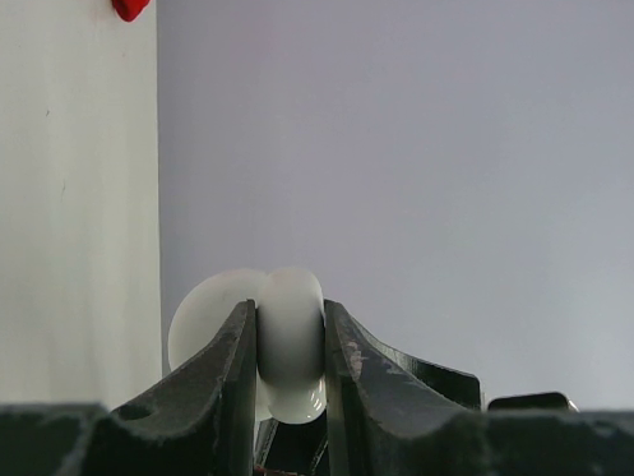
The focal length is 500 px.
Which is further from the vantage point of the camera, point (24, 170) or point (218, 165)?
point (218, 165)

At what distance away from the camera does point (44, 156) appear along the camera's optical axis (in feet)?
1.08

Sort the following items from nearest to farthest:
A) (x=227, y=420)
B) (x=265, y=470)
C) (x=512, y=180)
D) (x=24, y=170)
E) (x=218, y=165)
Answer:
(x=227, y=420) < (x=265, y=470) < (x=24, y=170) < (x=218, y=165) < (x=512, y=180)

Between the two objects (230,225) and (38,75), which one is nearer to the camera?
(38,75)

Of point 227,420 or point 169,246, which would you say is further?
point 169,246

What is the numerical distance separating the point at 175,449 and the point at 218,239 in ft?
2.54

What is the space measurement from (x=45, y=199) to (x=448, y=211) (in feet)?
2.14

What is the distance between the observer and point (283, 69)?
78.8cm

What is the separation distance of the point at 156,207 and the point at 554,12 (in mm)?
710

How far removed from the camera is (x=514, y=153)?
0.85 metres

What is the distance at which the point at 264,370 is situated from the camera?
0.460 feet

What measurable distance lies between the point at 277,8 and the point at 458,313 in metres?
0.58

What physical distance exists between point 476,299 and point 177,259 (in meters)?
0.51

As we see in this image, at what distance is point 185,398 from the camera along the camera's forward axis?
0.258 feet

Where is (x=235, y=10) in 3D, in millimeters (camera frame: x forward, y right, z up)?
(771, -127, 353)

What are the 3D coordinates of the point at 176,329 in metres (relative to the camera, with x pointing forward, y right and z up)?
(0.158, -0.045, -0.030)

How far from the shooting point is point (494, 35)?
81.9 centimetres

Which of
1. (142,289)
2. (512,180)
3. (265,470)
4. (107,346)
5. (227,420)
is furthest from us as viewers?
(512,180)

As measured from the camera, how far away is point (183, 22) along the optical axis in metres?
0.76

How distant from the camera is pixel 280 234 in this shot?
2.672 ft

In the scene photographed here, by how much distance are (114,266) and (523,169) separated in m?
0.67

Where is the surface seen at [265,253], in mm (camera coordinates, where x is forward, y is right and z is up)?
(816, -84, -25)

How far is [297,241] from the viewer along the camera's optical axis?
819 millimetres
